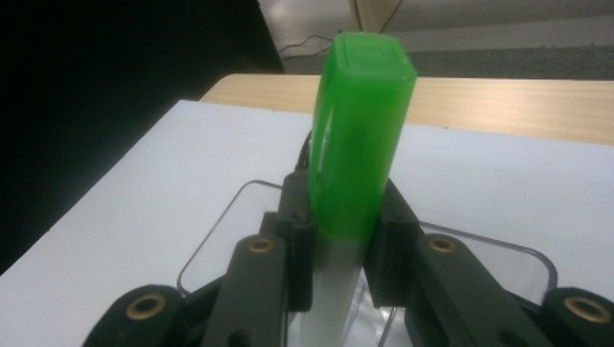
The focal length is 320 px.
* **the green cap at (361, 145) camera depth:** 7cm
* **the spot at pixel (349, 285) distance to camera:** 9cm
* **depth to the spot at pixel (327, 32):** 204cm
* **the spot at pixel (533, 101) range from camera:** 29cm
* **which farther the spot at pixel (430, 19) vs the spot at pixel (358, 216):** the spot at pixel (430, 19)
